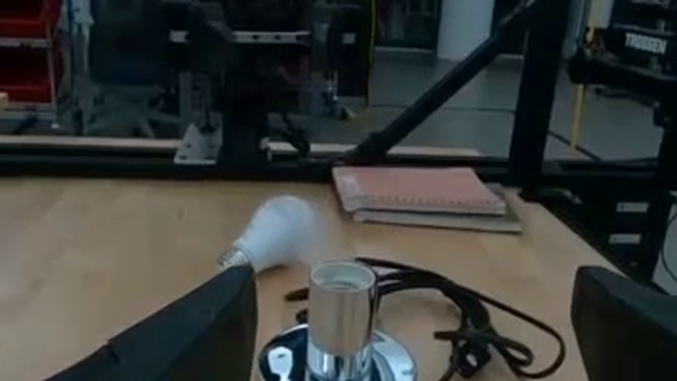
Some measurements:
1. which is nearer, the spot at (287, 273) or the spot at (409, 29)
The spot at (287, 273) sits closer.
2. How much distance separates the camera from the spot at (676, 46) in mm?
Close to 788 millimeters.
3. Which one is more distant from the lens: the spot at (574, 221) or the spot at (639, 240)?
The spot at (639, 240) lies farther out.
